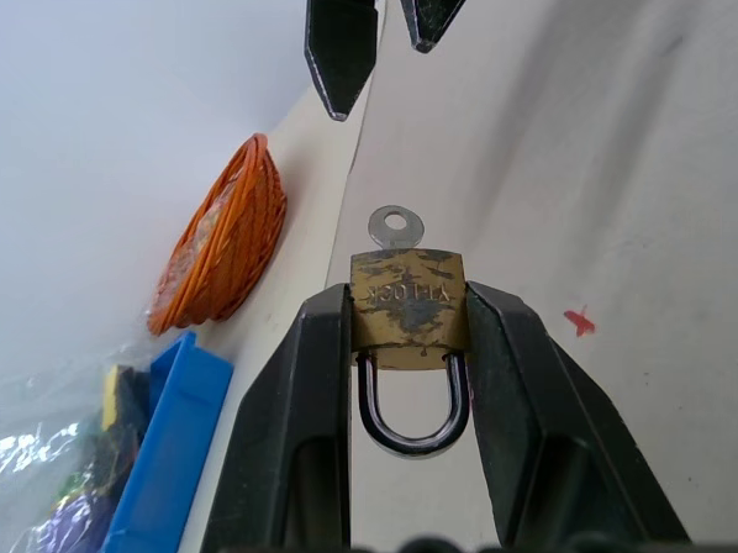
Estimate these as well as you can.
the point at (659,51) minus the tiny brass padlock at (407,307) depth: 118 mm
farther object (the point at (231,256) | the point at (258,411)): The point at (231,256)
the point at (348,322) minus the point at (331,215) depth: -359 mm
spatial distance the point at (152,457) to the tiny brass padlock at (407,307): 393 mm
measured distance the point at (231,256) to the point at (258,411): 451 mm
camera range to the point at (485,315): 82 mm
